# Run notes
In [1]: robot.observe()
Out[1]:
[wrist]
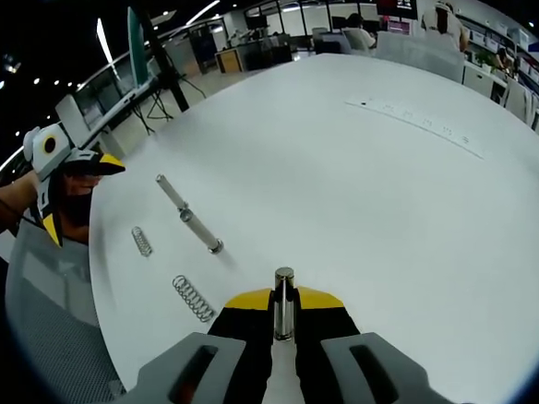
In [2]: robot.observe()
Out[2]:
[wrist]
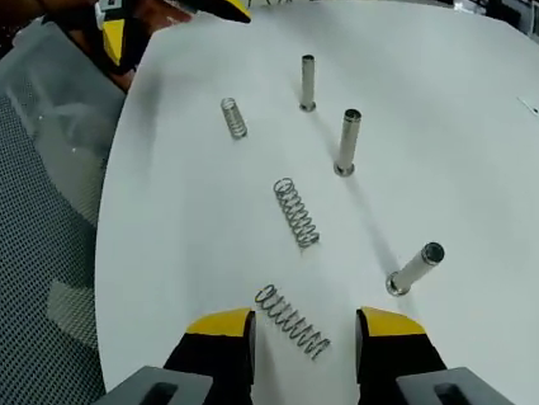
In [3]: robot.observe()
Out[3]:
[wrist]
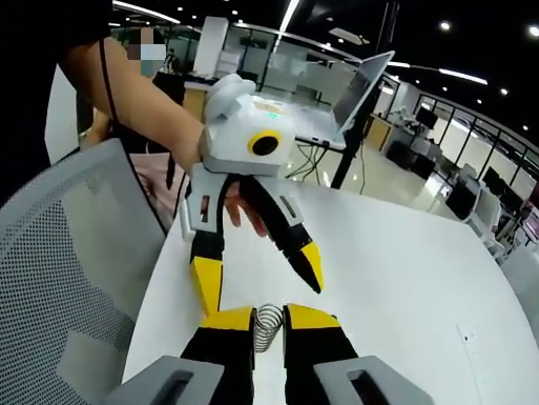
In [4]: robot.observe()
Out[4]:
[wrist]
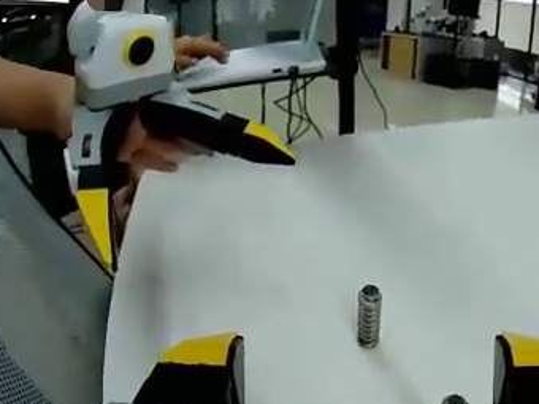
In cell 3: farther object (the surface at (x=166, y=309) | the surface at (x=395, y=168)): surface at (x=395, y=168)
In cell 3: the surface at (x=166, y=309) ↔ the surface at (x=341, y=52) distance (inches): 244
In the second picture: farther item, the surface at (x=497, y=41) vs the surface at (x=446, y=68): surface at (x=497, y=41)
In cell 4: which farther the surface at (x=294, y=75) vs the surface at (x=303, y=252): surface at (x=294, y=75)
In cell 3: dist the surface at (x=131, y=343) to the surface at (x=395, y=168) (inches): 201
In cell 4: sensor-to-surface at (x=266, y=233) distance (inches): 15
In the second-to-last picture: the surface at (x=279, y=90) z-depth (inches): 201
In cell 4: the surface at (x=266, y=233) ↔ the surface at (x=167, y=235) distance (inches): 5
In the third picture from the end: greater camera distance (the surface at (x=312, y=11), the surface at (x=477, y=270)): surface at (x=312, y=11)
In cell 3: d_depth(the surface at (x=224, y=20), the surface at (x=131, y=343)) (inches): 152
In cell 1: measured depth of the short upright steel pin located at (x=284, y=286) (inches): 4
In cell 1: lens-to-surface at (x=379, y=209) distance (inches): 7
